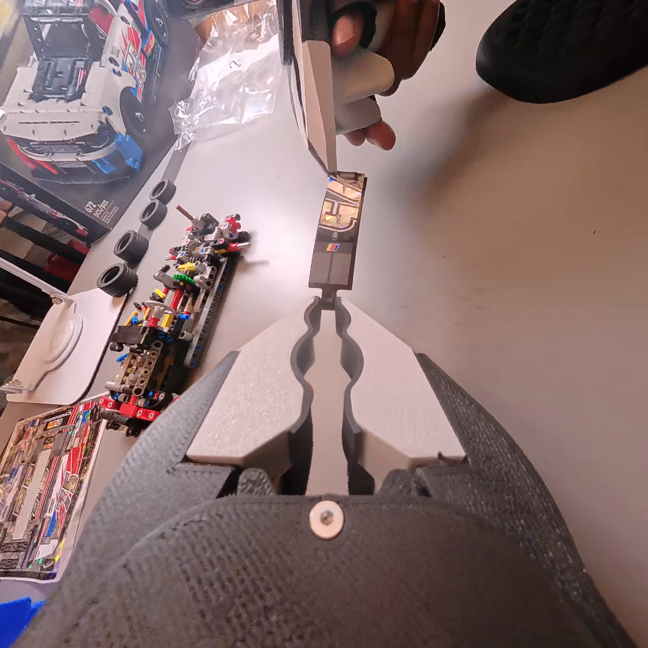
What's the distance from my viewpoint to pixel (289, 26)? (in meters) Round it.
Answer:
~0.19 meters.
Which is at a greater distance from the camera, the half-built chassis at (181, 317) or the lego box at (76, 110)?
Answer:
The lego box.
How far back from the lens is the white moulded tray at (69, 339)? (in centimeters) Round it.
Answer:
~39 centimeters.
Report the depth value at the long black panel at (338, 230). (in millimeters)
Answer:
~158 millimeters.
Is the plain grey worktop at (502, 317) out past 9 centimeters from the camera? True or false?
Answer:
True.
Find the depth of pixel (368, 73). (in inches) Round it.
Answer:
~7 inches.
